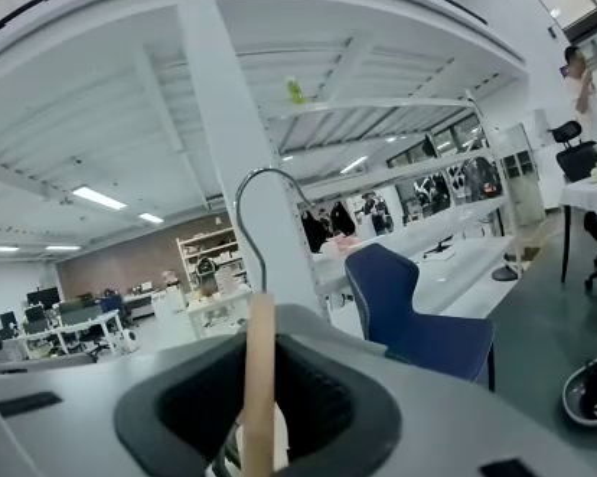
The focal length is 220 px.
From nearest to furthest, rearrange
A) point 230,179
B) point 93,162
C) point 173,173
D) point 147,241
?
1. point 230,179
2. point 93,162
3. point 173,173
4. point 147,241

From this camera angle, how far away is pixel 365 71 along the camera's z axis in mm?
2311

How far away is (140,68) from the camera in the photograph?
1.023m

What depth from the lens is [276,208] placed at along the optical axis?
79.3cm

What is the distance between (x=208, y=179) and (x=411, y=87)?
153.98 inches

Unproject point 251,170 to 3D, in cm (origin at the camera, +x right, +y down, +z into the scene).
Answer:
(-17.0, -25.2, 76.9)

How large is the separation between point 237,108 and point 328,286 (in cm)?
83.7

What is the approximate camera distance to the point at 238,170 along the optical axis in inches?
29.79

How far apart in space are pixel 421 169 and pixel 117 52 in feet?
7.154

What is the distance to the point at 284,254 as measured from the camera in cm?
79.5

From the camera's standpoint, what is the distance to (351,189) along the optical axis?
1.058 metres

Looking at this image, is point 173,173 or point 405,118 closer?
point 405,118

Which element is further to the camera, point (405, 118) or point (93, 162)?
point (93, 162)

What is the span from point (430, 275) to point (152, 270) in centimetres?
474.5

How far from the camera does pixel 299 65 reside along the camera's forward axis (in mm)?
1904

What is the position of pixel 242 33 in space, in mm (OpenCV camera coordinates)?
(-382, -1632, 1291)

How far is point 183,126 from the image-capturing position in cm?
219.8

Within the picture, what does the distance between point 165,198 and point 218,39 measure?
12.094 ft

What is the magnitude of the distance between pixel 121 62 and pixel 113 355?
4.410m

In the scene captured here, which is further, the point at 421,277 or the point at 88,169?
the point at 88,169

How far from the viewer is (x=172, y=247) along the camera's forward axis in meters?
4.135

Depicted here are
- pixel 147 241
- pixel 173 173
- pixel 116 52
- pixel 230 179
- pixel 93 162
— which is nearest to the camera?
pixel 230 179

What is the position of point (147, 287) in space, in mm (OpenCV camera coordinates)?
(-3157, 1082, 3899)
